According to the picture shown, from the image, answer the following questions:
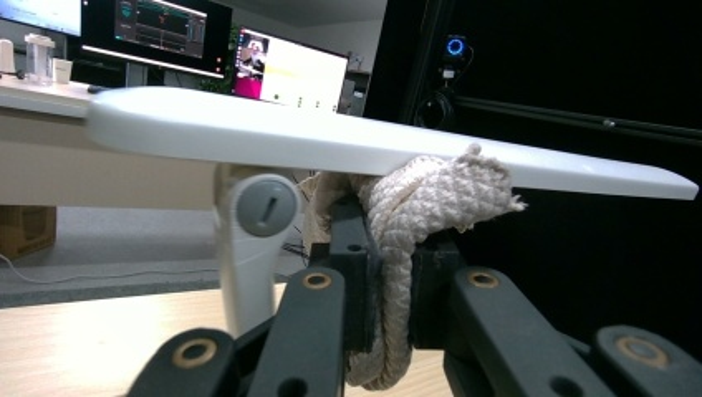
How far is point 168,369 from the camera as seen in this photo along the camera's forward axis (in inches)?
2.01

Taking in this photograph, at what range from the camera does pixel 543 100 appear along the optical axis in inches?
45.53

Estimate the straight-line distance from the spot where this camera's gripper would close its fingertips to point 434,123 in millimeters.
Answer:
1413

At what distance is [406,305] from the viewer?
8.2 centimetres

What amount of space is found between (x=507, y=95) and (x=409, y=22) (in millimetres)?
506

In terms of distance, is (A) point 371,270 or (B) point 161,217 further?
(B) point 161,217

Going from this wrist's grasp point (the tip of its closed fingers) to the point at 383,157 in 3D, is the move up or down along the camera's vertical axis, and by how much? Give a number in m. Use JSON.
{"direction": "up", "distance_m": 0.018}

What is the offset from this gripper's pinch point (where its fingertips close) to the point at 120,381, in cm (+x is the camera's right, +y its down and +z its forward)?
(-23.9, 17.5, 24.2)

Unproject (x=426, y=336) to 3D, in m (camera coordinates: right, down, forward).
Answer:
(0.018, 0.032, 0.084)

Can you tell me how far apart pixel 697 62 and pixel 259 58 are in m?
1.72

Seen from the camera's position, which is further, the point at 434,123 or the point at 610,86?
the point at 434,123

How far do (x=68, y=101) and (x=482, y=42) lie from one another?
60.04 inches

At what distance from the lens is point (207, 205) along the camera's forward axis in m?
1.67

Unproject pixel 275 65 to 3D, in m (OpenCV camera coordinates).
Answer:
(-0.399, -0.720, 1.923)

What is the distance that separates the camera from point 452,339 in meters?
0.08

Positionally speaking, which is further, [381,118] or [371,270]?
[381,118]

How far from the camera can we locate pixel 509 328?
0.06 m

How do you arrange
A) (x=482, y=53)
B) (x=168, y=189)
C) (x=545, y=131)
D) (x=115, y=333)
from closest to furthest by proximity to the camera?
(x=115, y=333) → (x=545, y=131) → (x=482, y=53) → (x=168, y=189)

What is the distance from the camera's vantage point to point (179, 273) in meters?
1.70

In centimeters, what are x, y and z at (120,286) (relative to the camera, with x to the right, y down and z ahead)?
(-97.3, 37.2, 150.7)

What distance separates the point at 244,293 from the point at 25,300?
5.653 ft

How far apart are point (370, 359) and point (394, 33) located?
154.7cm

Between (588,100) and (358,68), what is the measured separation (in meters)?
4.58

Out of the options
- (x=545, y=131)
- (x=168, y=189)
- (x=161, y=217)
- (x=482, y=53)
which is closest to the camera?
(x=545, y=131)

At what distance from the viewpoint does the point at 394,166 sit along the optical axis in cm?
9.0

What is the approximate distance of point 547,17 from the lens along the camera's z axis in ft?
3.78

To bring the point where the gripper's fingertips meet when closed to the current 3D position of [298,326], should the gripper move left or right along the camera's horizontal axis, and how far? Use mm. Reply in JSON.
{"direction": "left", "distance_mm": 18}
